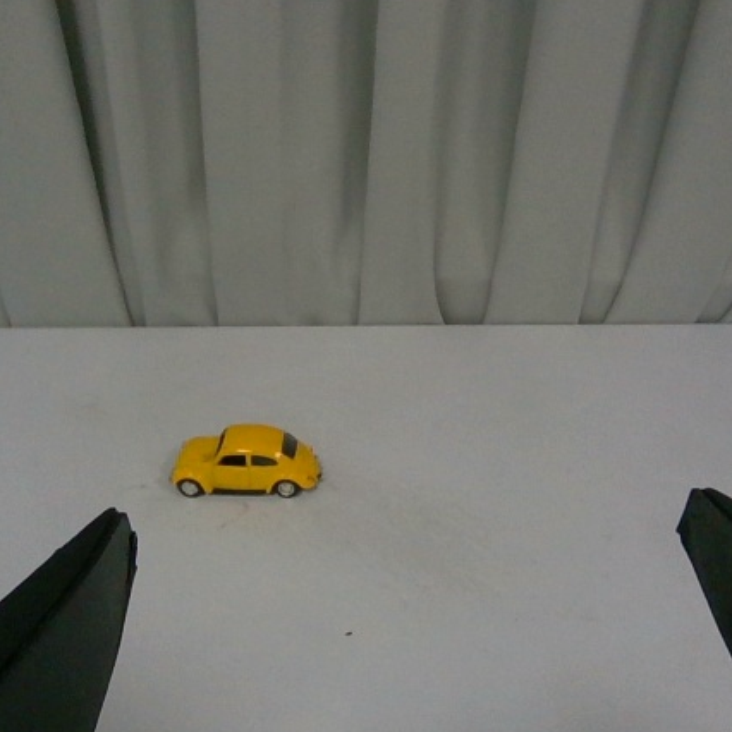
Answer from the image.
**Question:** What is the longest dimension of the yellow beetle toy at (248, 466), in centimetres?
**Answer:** 9.8 centimetres

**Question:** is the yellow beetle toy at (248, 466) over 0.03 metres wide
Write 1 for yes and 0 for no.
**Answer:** 1

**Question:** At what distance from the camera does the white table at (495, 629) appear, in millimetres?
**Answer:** 390 millimetres

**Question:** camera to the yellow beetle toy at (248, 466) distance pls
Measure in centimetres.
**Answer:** 45.8 centimetres

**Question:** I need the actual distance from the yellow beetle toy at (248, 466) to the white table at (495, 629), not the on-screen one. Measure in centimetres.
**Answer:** 18.4 centimetres

